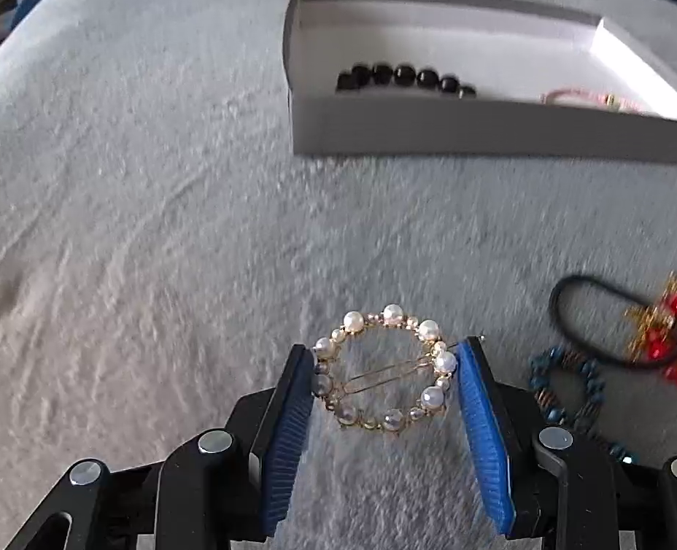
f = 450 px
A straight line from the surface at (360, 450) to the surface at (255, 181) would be 13 cm long.
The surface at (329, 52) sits 30 cm from the camera.
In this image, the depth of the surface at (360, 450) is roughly 13 cm.
